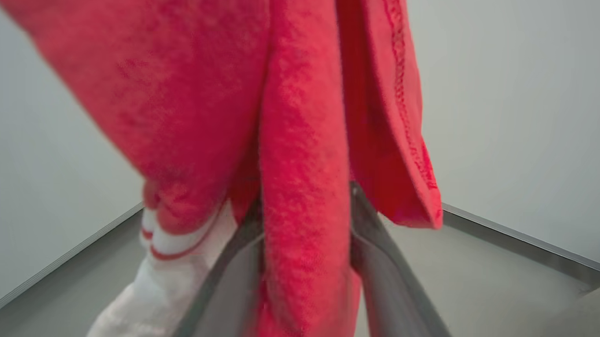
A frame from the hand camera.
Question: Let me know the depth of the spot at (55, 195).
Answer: about 47.6 centimetres

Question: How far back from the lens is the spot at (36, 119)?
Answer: about 41.2 centimetres

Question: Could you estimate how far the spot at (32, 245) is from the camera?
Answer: about 47.2 centimetres

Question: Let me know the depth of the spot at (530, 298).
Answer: about 56.5 centimetres

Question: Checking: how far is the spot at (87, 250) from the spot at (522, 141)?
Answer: about 91.0 centimetres

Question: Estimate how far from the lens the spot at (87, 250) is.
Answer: about 61.6 centimetres

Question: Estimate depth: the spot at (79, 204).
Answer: about 51.8 centimetres

